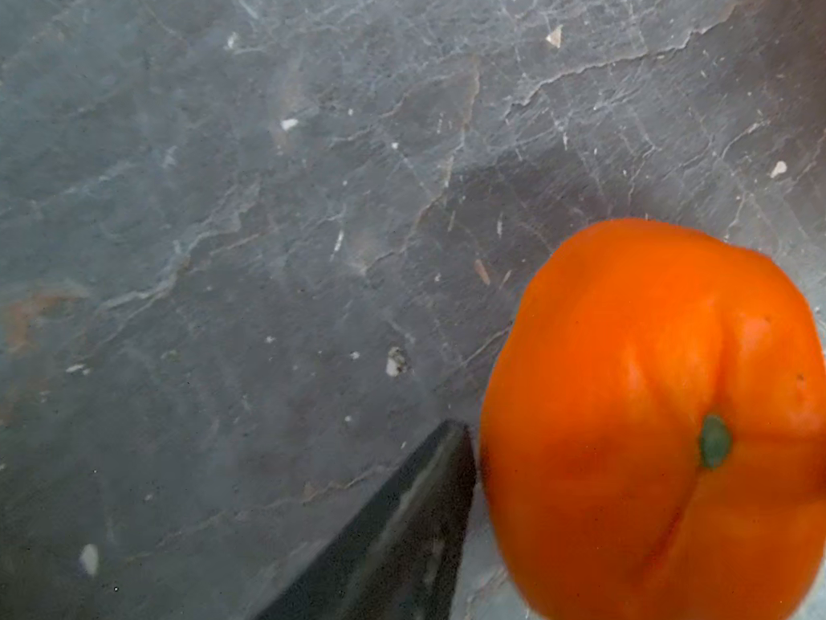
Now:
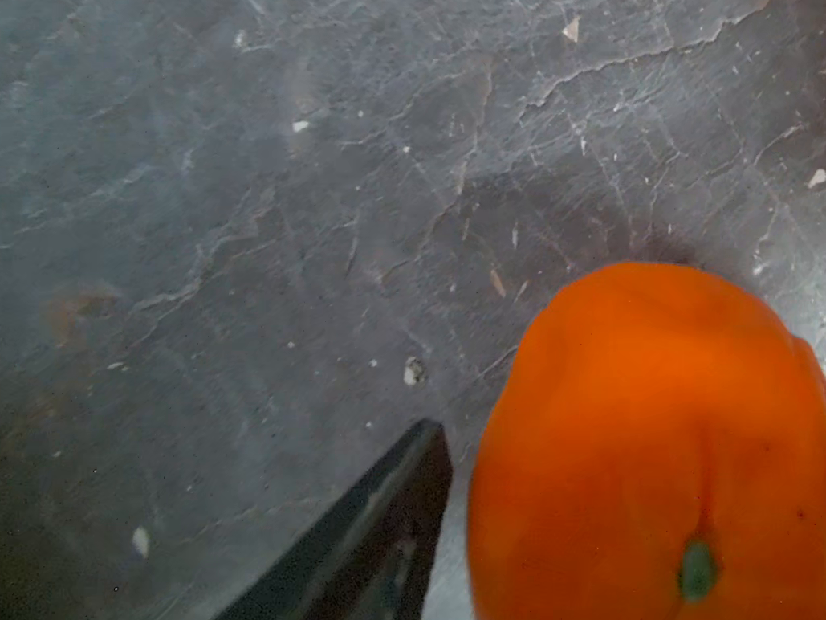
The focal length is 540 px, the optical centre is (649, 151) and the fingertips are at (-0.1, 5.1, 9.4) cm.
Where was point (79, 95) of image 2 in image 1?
[58, 94]
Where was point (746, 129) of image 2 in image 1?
[713, 126]
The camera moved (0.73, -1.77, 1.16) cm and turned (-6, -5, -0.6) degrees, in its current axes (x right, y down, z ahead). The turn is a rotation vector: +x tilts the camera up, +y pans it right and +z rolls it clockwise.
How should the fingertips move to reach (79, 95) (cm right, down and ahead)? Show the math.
Match in image 1: (58, 94)
Lens distortion: small
Corrected for the turn = (58, 94) rotated by (6, 5, 0.6) degrees = (145, 38)
Shift in x = 145 - 79 = 66 px
Pixels from centre = 145 - 649 = -504 px
Depth = (focal length * move right - pixels from centre * move ahead) / shift = (540 * 0.73 - (-504) * 1.16) / 66 = (394.2 - (-584.64)) / 66 = 978.84 / 66 = 14.8 cm
Right of the camera ~ -15.7 cm
Down from the camera ~ -1.4 cm
From the fingertips = (right, down, depth) - fingertips = (-15.7, -1.4, 14.8) - (-0.1, 5.1, 9.4) = (-15.6, -6.5, 5.4) cm
Between the fingers? no
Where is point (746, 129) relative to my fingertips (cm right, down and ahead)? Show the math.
Match in image 1: (713, 126)
Lens distortion: small
Corrected for the turn = (713, 126) rotated by (6, 5, 0.6) degrees = (763, 69)
Shift in y = 69 - 129 = -60 px
Pixels from centre = 69 - 151 = -82 px
Depth = (focal length * move down - pixels from centre * move ahead) / shift = (540 * (-1.77) - (-82) * 1.16) / (-60) = (-955.8 - (-95.12)) / (-60) = -860.68 / (-60) = 14.3 cm
Right of the camera = (x - centre x) * depth / focal length = (746 - 649) * 14.3 / 540 = 2.6 cm
Down from the camera = (y - centre y) * depth / focal length = (129 - 151) * 14.3 / 540 = -0.6 cm
From the fingertips = (right, down, depth) - fingertips = (2.6, -0.6, 14.3) - (-0.1, 5.1, 9.4) = (2.7, -5.7, 4.9) cm
Between the fingers? no
